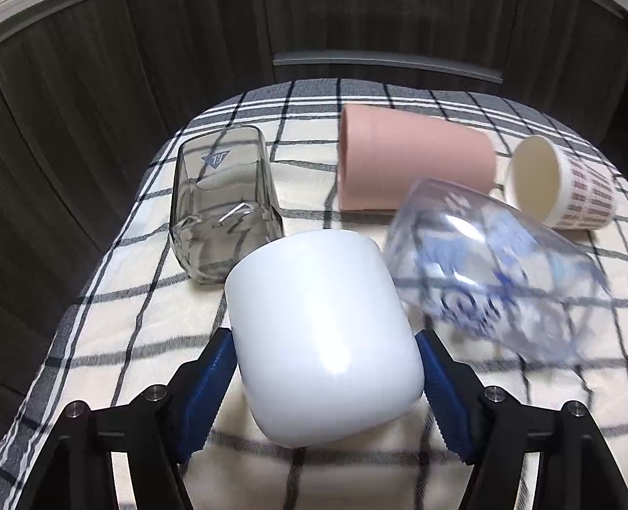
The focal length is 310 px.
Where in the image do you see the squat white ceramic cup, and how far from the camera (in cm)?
(324, 340), 8.5 cm

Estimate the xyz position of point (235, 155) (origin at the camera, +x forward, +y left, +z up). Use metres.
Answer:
(0.178, 0.049, 0.062)

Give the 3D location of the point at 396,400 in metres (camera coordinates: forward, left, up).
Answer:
(0.082, -0.025, -0.044)

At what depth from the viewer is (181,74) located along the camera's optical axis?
27.13 inches

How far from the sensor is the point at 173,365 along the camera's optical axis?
0.156m

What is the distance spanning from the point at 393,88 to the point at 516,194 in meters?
0.238

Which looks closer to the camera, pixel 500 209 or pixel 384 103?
pixel 500 209

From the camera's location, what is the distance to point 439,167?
0.173m

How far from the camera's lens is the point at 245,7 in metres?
0.536

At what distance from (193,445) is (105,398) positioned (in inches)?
5.09

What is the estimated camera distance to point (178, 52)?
0.634 meters

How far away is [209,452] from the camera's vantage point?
0.414ft

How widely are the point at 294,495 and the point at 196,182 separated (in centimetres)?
17.8

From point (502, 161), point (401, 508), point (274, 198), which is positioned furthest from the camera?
point (502, 161)

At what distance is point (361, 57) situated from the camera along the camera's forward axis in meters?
0.628

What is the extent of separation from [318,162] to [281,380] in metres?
0.213

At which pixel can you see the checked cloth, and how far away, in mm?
(329, 504), 109 mm

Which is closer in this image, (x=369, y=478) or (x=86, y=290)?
(x=369, y=478)

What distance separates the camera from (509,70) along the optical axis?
21.95 inches
